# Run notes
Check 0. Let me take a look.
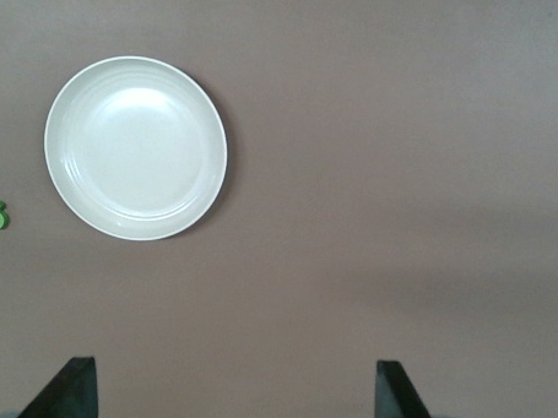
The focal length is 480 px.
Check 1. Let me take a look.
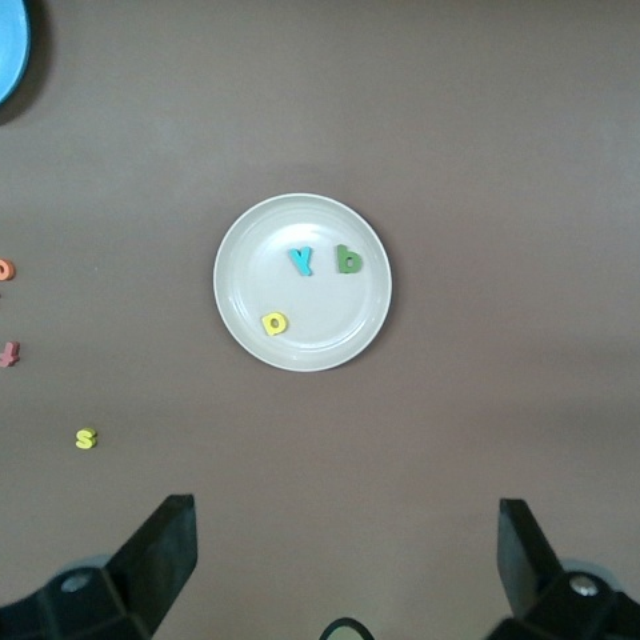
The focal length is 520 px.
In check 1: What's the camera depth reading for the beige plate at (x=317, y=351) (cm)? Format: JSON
{"estimate_cm": 60.1}
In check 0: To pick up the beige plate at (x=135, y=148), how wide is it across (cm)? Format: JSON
{"estimate_cm": 19.9}
